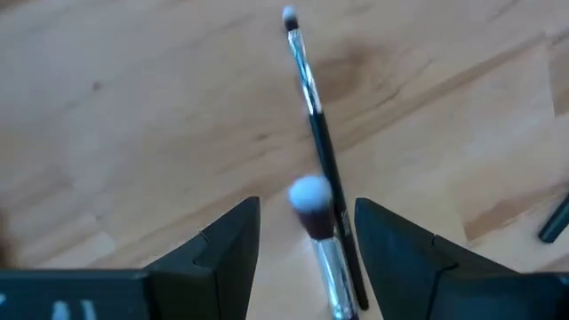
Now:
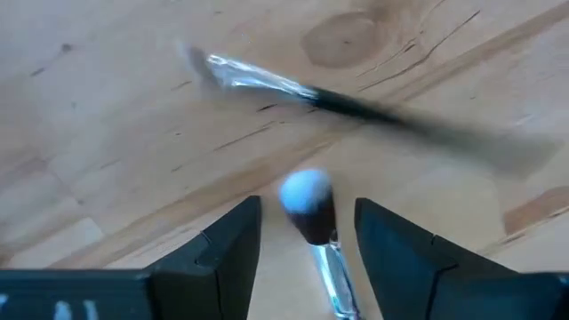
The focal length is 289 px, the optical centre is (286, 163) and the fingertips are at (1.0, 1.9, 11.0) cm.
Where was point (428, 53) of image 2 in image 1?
[396, 91]
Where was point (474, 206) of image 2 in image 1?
[438, 217]
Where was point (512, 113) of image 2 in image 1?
[463, 140]
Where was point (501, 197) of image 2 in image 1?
[459, 210]
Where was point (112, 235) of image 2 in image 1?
[125, 247]
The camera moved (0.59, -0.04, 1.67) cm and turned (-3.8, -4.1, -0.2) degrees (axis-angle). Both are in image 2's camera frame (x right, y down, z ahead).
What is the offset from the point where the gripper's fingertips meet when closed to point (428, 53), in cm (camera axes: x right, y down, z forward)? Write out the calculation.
Same point in image 1: (396, 91)
Lens distortion: small
With the camera's turn undone = (396, 91) rotated by (3.8, 4.1, 0.2) degrees = (423, 68)
Shift in y = 68 − 53 = 15 px
Pixels from centre = 68 − 163 = -95 px
Depth = (focal length × move down − pixels from centre × move ahead) ÷ shift = (289 × (-0.04) − (-95) × 1.67) ÷ 15 = (-11.56 − (-158.65)) ÷ 15 = 147.09 ÷ 15 = 9.8 cm
Right of the camera = (x − centre x) × depth ÷ focal length = (428 − 286) × 9.8 ÷ 289 = 4.8 cm
Down from the camera = (y − centre y) × depth ÷ focal length = (53 − 163) × 9.8 ÷ 289 = -3.7 cm
From the fingertips = (right, down, depth) − fingertips = (4.8, -3.7, 9.8) − (1.0, 1.9, 11.0) = (3.8, -5.6, -1.2) cm
Between the fingers? no
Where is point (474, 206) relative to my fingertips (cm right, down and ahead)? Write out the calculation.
Same point in image 1: (438, 217)
Lens distortion: small, but the parallax is too slight for a reliable depth
Depth ≈ 11.4 cm
Right of the camera = (x − centre x) × depth ÷ focal length = (474 − 286) × 11.4 ÷ 289 = 7.4 cm
Down from the camera = (y − centre y) × depth ÷ focal length = (206 − 163) × 11.4 ÷ 289 = 1.7 cm
From the fingertips = (right, down, depth) − fingertips = (7.4, 1.7, 11.4) − (1.0, 1.9, 11.0) = (6.4, -0.2, 0.4) cm
Between the fingers? no
